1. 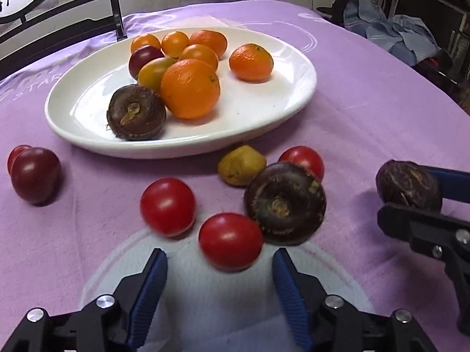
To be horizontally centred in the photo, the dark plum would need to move right.
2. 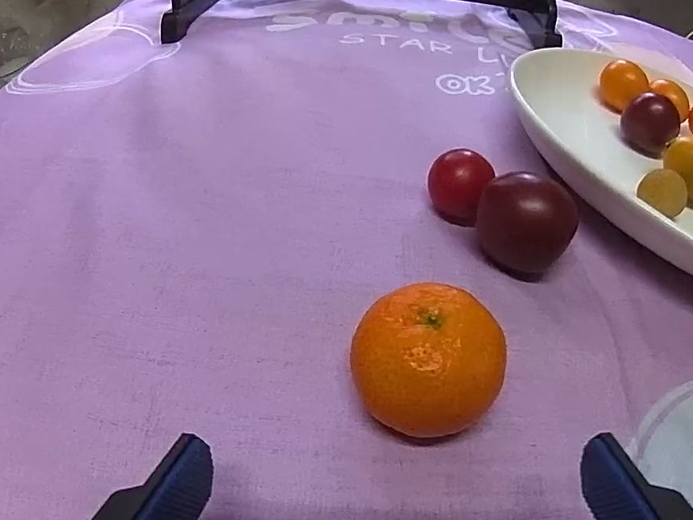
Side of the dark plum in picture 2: right.
